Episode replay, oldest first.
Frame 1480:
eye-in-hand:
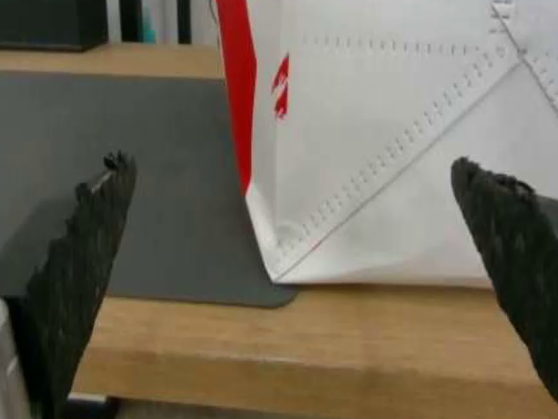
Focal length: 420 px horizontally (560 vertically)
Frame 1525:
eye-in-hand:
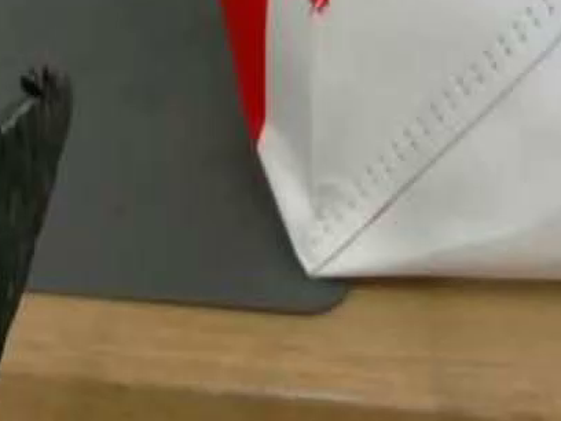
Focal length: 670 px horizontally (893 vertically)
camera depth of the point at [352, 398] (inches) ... 8.3
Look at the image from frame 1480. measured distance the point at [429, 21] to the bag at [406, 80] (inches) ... 0.8
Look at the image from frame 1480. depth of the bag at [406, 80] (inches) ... 7.4
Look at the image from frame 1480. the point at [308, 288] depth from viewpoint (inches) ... 9.2
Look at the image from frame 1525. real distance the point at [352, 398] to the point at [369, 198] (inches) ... 1.9
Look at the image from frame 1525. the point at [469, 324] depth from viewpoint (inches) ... 8.9
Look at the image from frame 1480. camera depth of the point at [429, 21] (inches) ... 7.1
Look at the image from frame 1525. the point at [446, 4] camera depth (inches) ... 7.8
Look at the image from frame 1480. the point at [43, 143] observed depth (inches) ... 15.7
